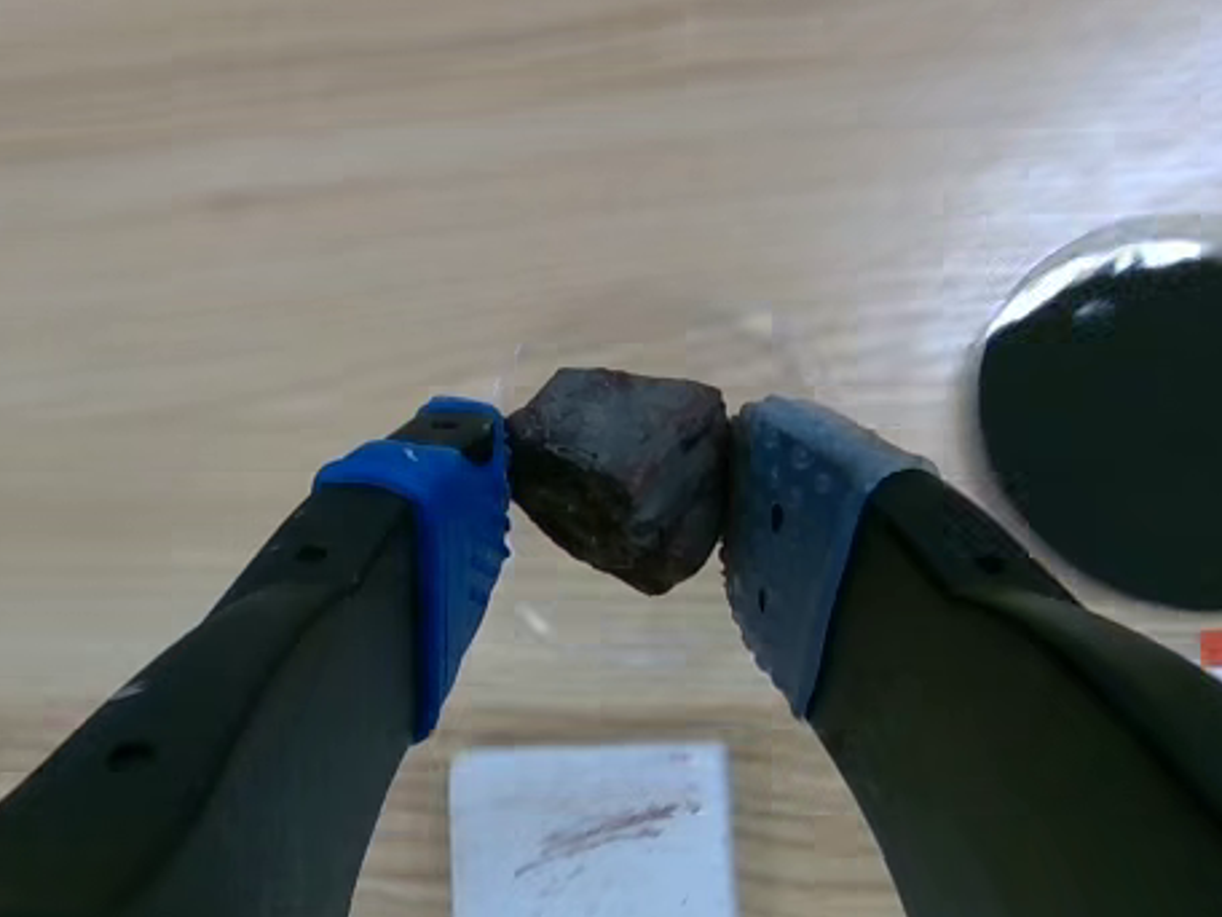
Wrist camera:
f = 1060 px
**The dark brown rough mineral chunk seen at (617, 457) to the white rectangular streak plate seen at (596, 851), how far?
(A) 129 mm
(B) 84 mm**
(A) 129 mm

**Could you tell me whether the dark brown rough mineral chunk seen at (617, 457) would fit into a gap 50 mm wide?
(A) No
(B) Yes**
(B) Yes

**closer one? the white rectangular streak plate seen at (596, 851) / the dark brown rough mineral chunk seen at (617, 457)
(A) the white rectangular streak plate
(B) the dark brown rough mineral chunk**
(B) the dark brown rough mineral chunk

